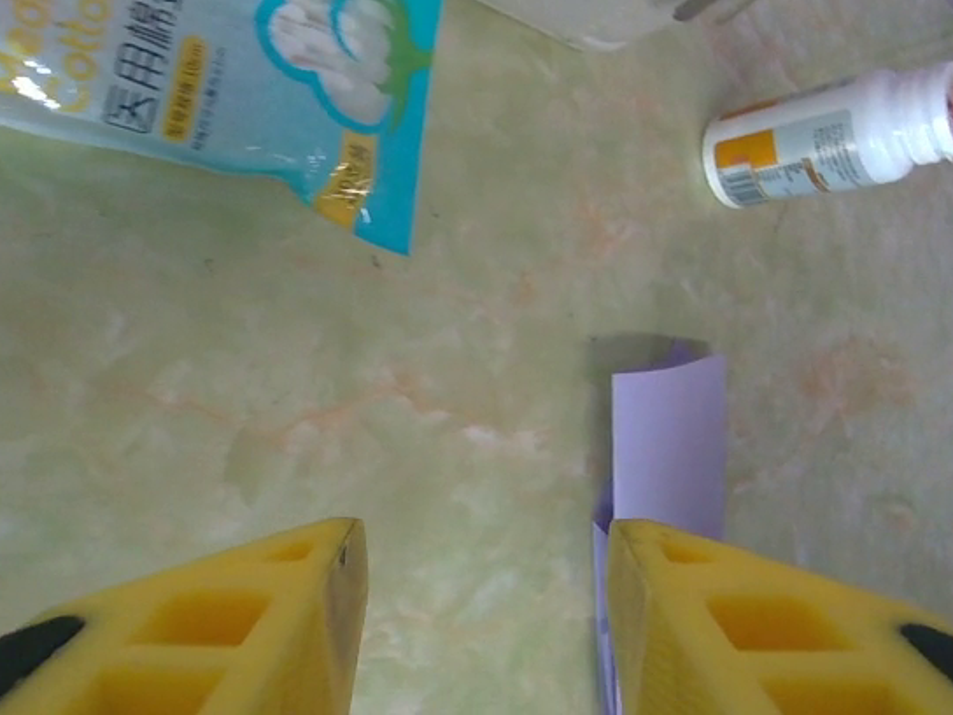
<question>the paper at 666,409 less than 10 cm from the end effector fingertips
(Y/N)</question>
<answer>N.</answer>
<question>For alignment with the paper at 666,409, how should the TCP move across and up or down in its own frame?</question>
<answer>7.5 cm right, then 11.1 cm down.</answer>
